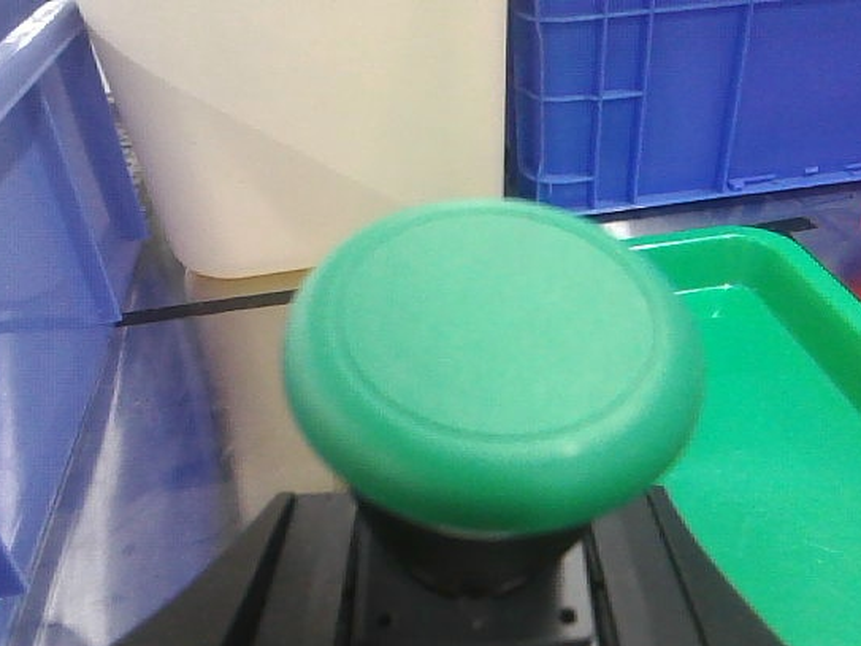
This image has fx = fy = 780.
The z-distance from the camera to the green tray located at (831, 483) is 34.3cm.
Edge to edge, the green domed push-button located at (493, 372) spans 4.0cm.
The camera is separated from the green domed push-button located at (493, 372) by 7.1cm.
